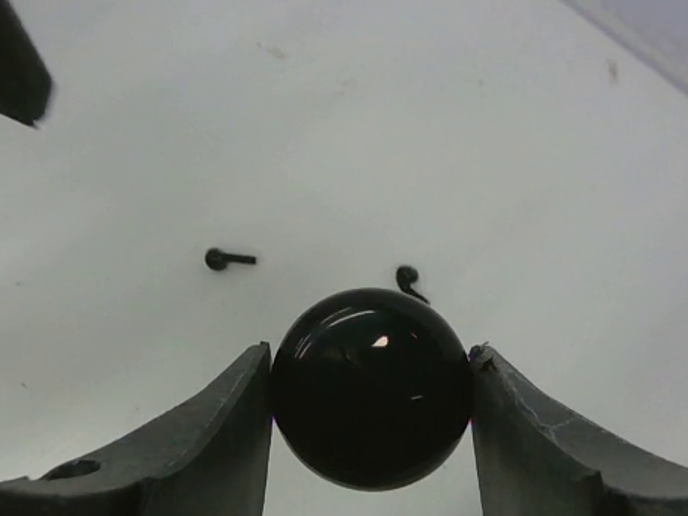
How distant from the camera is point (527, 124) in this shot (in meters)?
0.474

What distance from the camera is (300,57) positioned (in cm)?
49.8

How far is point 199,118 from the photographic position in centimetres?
45.8

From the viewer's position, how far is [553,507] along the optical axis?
0.076 m

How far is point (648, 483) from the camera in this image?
0.064m

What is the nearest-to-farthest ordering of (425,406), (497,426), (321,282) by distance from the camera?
(497,426), (425,406), (321,282)

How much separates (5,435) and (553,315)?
33.8cm

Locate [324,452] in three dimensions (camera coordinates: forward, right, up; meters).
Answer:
(0.135, -0.004, -0.045)

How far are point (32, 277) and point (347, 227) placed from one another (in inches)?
8.05

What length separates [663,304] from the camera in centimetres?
39.2

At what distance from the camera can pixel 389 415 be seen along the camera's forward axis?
0.433 ft

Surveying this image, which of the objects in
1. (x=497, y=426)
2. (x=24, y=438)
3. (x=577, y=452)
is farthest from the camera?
(x=24, y=438)

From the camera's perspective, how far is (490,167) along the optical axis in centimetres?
44.8

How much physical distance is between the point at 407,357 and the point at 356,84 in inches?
15.29

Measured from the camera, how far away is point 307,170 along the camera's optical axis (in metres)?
0.438

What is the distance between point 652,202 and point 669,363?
0.439 feet

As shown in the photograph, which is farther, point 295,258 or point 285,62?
point 285,62

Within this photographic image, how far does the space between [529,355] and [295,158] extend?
0.219 metres

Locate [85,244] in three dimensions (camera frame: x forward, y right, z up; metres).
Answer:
(0.397, -0.169, 0.008)

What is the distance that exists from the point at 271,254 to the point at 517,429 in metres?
0.313

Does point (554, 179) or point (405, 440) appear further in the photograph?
point (554, 179)

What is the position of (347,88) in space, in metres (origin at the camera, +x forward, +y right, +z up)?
(0.483, 0.003, 0.137)
